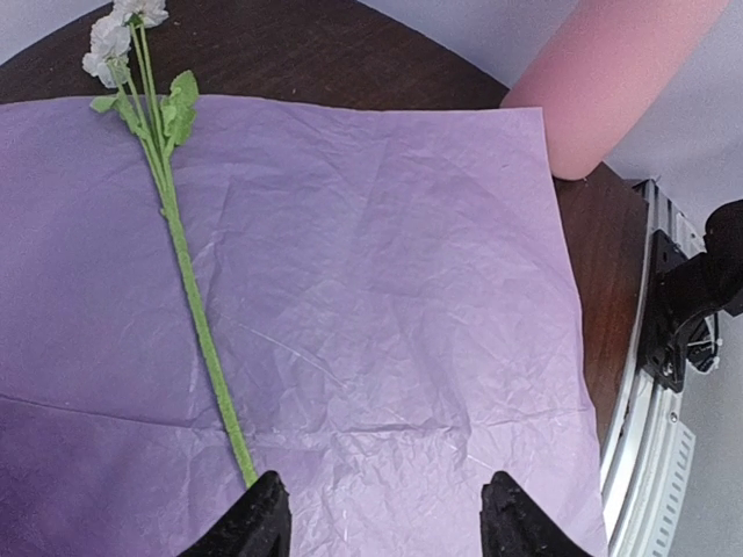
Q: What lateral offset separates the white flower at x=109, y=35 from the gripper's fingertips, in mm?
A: 249 mm left
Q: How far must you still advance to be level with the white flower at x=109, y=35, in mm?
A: around 250 mm
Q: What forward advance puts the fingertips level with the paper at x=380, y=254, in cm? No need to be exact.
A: around 19 cm
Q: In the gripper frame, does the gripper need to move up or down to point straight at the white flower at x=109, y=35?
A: up
